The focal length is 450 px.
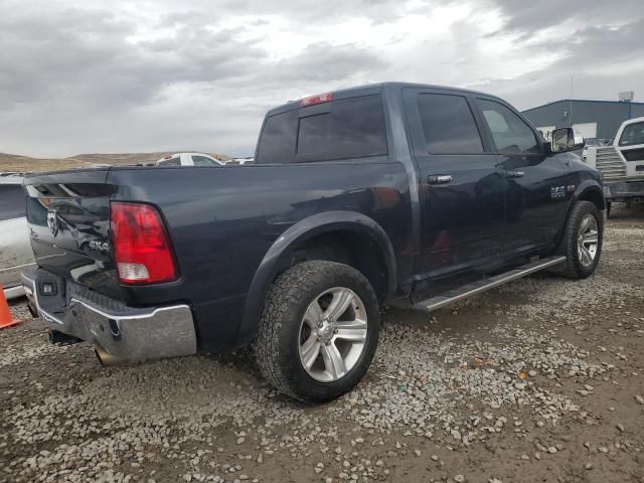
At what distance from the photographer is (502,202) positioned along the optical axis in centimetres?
359

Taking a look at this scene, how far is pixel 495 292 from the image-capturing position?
15.0 ft

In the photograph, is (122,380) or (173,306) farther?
(122,380)

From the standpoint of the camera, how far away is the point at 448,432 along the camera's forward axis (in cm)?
229

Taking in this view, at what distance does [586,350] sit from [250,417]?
2328mm

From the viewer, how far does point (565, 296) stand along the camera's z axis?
4309mm

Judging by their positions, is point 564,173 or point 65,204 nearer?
point 65,204

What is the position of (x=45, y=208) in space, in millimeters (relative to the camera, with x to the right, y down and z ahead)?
(-1606, -190, 2607)

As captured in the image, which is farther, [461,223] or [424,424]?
[461,223]

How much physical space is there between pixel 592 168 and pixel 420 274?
3.03 meters

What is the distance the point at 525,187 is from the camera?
152 inches

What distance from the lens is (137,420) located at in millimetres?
2549

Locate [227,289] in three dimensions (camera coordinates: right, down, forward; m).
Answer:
(-0.46, 0.23, 2.18)

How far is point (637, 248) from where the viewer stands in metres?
6.36

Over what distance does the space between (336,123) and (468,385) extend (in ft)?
6.68

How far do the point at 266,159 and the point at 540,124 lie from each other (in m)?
39.3

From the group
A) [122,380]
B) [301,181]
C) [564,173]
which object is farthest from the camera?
[564,173]

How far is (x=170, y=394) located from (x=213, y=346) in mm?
828

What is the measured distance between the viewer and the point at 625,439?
2168 mm

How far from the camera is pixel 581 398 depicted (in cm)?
252

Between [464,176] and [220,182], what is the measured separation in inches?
74.7

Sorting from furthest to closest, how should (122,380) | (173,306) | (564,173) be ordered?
(564,173) > (122,380) > (173,306)

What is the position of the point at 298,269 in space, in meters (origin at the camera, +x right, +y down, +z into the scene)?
(-0.13, 0.15, 2.50)
